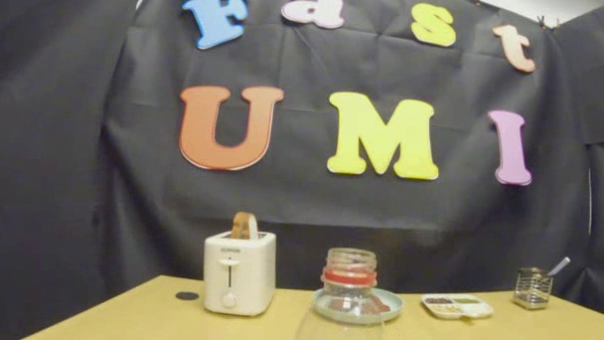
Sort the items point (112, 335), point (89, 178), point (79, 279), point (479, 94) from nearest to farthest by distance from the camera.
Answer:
point (112, 335) → point (79, 279) → point (89, 178) → point (479, 94)

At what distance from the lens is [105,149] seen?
920 mm

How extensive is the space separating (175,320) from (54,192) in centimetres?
57.9

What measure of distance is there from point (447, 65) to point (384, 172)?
565 mm

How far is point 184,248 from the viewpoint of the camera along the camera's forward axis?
2.843 ft

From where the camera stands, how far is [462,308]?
58.7 cm

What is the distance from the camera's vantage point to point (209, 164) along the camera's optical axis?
93.2cm

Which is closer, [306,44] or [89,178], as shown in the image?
[89,178]

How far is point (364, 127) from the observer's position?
98.0 cm

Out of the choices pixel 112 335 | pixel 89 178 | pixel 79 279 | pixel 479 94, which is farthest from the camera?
pixel 479 94

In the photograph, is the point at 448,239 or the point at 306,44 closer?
the point at 448,239

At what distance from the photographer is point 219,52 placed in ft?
3.439

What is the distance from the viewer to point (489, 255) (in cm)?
89.4

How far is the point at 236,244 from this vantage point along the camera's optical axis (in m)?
0.575

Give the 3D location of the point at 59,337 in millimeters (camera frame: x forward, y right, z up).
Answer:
(340, -393, -277)

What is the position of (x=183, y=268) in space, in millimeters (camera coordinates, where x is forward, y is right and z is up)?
(865, -351, -319)

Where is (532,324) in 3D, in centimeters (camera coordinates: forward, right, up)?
(46.7, 48.0, -33.2)

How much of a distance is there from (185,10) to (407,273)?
135.3 centimetres

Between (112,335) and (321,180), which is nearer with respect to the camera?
(112,335)

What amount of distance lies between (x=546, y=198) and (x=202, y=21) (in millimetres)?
1471

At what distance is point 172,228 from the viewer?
0.876m

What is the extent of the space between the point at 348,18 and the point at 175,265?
3.747 feet

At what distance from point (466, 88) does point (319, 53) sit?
535mm
